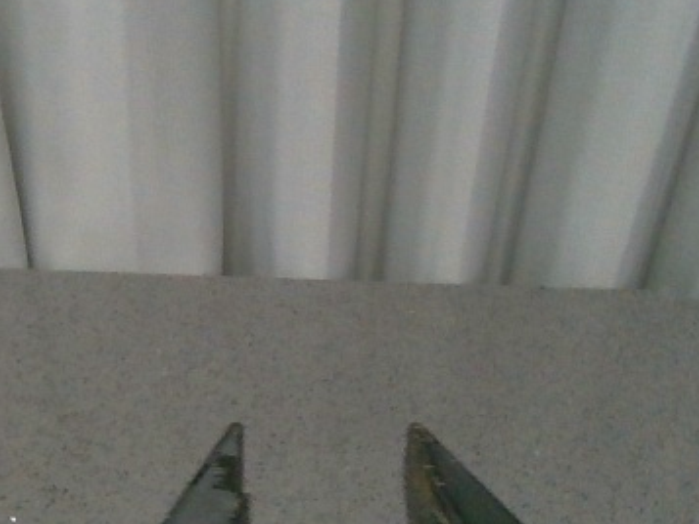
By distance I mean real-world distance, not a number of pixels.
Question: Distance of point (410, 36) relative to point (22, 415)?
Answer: Looks like 41 cm.

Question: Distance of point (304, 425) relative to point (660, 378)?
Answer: Looks like 27 cm.

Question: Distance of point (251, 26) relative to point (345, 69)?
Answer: Looks like 8 cm.

